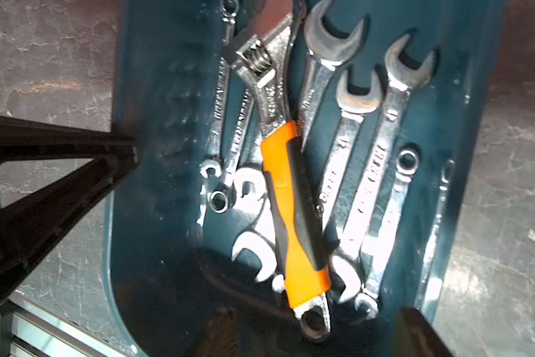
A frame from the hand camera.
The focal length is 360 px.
the orange handle breadth: 0.025m
